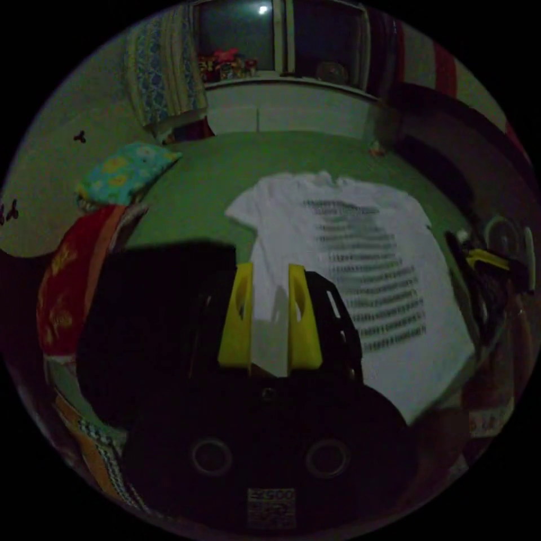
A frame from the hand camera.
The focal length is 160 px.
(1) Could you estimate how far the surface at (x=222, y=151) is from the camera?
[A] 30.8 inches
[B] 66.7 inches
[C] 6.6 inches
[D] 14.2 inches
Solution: A
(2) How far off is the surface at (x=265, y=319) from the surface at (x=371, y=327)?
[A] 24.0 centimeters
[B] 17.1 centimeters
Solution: A
